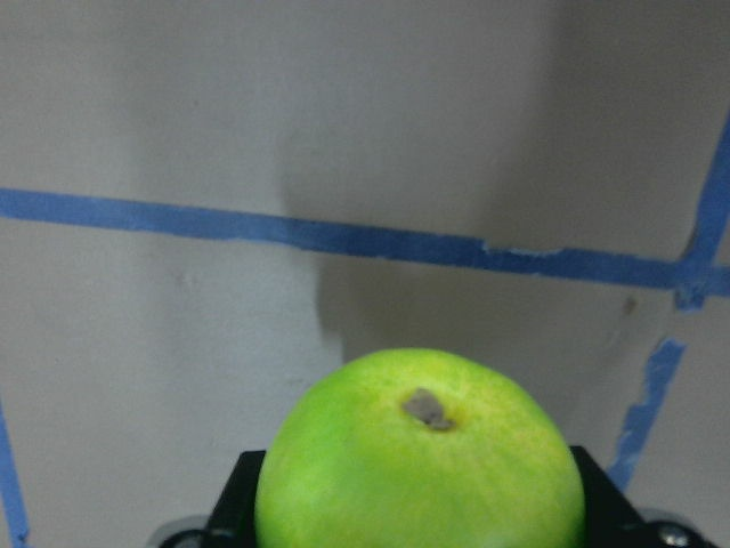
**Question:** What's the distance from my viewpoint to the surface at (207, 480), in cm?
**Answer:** Approximately 21.4 centimetres

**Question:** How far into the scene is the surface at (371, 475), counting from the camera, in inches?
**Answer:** Approximately 4.4 inches

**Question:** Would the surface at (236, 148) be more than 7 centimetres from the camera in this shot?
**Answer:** Yes

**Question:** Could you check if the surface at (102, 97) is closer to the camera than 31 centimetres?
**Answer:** Yes

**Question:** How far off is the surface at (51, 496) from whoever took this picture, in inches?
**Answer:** Approximately 8.9 inches

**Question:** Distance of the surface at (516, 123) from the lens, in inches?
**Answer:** Approximately 6.2 inches

